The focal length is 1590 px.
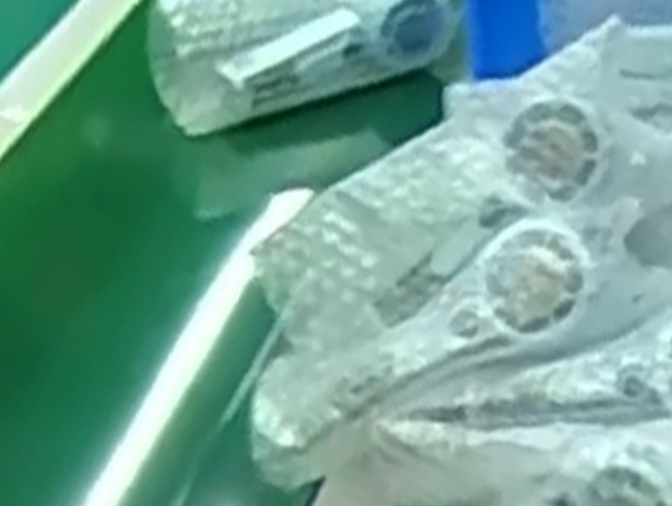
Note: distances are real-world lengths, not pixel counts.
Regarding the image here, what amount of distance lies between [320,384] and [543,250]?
136mm

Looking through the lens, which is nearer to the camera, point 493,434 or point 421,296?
point 493,434

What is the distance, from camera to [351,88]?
109.1 cm

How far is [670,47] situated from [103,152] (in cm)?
106.4

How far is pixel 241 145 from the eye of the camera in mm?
1093

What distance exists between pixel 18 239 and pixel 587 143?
125.5 cm

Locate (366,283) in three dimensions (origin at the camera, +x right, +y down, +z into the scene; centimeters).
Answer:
(1.5, 1.5, 77.0)

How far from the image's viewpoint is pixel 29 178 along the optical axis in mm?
1814

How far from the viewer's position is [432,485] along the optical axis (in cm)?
70.2

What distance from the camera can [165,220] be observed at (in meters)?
1.84

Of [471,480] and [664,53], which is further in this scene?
[664,53]

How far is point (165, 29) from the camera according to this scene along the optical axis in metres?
1.02

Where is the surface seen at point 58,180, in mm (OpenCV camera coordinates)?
(-314, -81, 1809)

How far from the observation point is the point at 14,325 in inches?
78.00

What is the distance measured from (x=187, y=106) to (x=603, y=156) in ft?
1.29

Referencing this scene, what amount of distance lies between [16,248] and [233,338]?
111.8 centimetres

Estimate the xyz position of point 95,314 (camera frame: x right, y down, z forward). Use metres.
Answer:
(-0.298, 0.076, 1.971)

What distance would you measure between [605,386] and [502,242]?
0.279 ft

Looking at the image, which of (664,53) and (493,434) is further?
(664,53)

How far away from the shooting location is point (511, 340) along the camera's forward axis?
0.72m

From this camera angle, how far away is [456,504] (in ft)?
2.30
